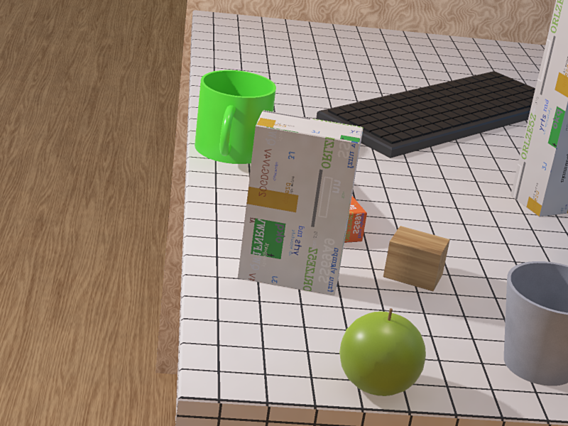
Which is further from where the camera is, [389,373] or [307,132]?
[307,132]

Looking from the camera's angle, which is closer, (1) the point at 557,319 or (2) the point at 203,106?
(1) the point at 557,319

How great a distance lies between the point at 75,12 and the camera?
393.8cm

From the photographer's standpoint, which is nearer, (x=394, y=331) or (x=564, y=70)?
(x=394, y=331)

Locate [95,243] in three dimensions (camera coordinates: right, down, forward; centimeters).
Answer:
(-41.3, 6.6, 251.3)

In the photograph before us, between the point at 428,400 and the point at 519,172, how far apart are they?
438 mm

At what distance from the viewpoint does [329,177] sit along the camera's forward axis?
39.80 inches

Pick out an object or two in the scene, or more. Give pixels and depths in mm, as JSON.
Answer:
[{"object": "block", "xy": [416, 258], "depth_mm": 1084}, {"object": "mug", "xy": [231, 113], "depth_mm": 1248}]

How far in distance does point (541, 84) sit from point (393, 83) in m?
0.39

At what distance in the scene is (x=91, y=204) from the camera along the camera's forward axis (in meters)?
2.67

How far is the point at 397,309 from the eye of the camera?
105.4 cm

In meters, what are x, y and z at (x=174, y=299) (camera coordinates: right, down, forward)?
(-0.195, 0.153, 2.038)

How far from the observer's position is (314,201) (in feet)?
3.36

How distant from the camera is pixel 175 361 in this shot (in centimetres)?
209.8

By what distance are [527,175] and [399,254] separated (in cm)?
26.5

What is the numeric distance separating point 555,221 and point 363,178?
0.22 meters

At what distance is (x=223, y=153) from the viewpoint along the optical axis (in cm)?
126.0

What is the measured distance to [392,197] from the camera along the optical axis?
1.27 m
